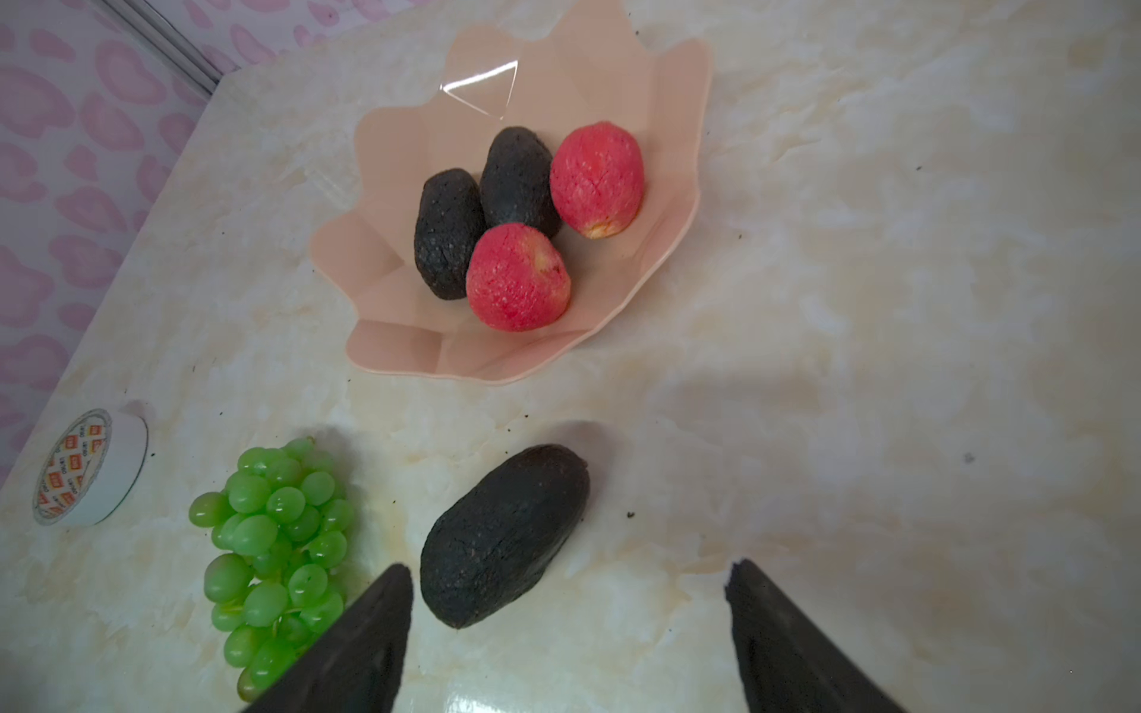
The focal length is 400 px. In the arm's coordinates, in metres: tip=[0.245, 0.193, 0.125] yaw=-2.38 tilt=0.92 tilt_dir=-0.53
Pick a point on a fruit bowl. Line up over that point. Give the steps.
Fruit bowl: at (552, 85)
Where the gripper would land: (645, 561)
Offset right in the image ≈ -0.034 m
Offset up in the image ≈ 0.286 m
Image right, in the arm's axes = (cos(yaw), sin(yaw)) = (cos(-2.38), sin(-2.38)) = (-0.724, -0.690)
Image up, in the arm's axes = (-sin(yaw), cos(yaw)) = (0.690, -0.724)
Move = offset right × image right + offset up × image up = -0.034 × (-0.724, -0.690) + 0.286 × (0.690, -0.724) = (0.222, -0.184) m
Target = tip + move = (0.245, 0.193) + (0.222, -0.184) = (0.467, 0.009) m
Distance to move = √(0.222² + (-0.184)²) = 0.288 m
Lined up before the move (within 0.02 m)? 0.288 ≥ 0.02, so no
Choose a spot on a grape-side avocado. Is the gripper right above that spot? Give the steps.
Grape-side avocado: at (493, 543)
Where the gripper would land: (645, 561)
Offset right in the image ≈ -0.058 m
Offset up in the image ≈ 0.009 m
Image right, in the arm's axes = (cos(yaw), sin(yaw)) = (cos(-2.38), sin(-2.38)) = (-0.724, -0.690)
Image up, in the arm's axes = (-sin(yaw), cos(yaw)) = (0.690, -0.724)
Move = offset right × image right + offset up × image up = -0.058 × (-0.724, -0.690) + 0.009 × (0.690, -0.724) = (0.048, 0.034) m
Target = tip + move = (0.245, 0.193) + (0.048, 0.034) = (0.293, 0.227) m
Distance to move = √(0.048² + 0.034²) = 0.059 m
Lined up (within 0.02 m)? 0.059 ≥ 0.02, so no
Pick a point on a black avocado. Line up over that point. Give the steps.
Black avocado: at (517, 172)
Where the gripper would land: (645, 561)
Offset right in the image ≈ -0.048 m
Offset up in the image ≈ 0.195 m
Image right, in the arm's axes = (cos(yaw), sin(yaw)) = (cos(-2.38), sin(-2.38)) = (-0.724, -0.690)
Image up, in the arm's axes = (-sin(yaw), cos(yaw)) = (0.690, -0.724)
Move = offset right × image right + offset up × image up = -0.048 × (-0.724, -0.690) + 0.195 × (0.690, -0.724) = (0.169, -0.108) m
Target = tip + move = (0.245, 0.193) + (0.169, -0.108) = (0.414, 0.085) m
Distance to move = √(0.169² + (-0.108)²) = 0.201 m
Lined up before the move (within 0.02 m)? 0.201 ≥ 0.02, so no
